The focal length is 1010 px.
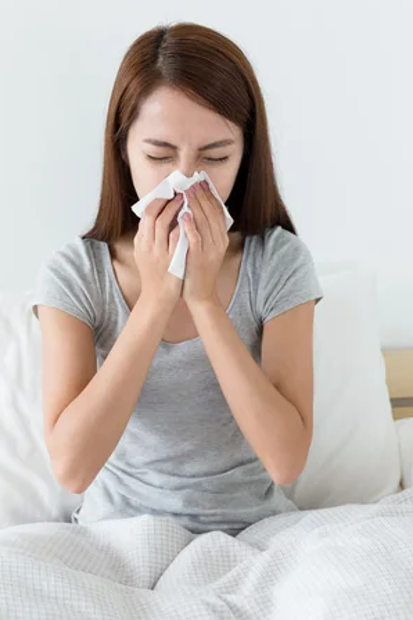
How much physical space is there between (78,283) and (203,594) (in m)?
0.49

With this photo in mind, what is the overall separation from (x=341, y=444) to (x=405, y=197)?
56cm

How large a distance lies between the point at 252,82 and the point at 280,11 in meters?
0.54

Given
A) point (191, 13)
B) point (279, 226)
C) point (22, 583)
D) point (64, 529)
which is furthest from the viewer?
point (191, 13)

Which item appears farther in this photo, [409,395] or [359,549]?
[409,395]

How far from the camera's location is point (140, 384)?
132 centimetres

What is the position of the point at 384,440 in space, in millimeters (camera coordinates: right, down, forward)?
(299, 219, 1699)

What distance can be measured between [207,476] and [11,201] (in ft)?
2.18

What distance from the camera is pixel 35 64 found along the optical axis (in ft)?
5.80

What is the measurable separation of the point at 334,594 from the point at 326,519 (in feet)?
0.86

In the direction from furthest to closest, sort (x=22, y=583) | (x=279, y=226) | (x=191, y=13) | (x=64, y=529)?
1. (x=191, y=13)
2. (x=279, y=226)
3. (x=64, y=529)
4. (x=22, y=583)

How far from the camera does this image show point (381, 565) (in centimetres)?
108

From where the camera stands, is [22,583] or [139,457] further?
[139,457]

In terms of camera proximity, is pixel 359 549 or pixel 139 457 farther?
pixel 139 457

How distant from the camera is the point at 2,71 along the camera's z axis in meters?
1.76

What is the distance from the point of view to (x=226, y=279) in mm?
1480

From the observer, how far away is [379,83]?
1926mm

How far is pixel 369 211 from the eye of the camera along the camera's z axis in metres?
1.96

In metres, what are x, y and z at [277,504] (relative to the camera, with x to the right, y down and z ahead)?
(0.10, 0.28, 1.44)

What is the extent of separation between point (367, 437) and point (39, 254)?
2.18 feet

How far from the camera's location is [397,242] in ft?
6.54

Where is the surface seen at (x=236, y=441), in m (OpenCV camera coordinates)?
(0.04, 0.19, 1.45)

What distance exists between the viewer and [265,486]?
145cm
